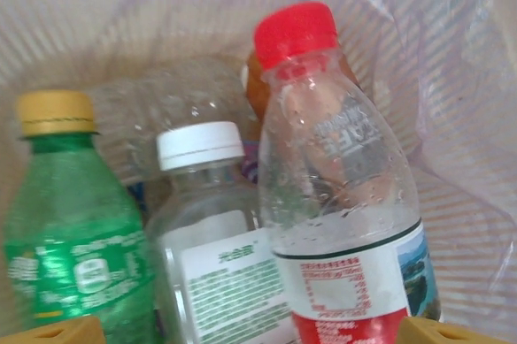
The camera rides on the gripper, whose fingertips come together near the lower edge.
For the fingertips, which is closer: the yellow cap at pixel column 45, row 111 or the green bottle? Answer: the green bottle
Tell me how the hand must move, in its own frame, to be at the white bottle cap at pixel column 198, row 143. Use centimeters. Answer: left by 2 cm / up by 3 cm / forward by 9 cm
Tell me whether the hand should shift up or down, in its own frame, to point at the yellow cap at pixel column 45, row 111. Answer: up
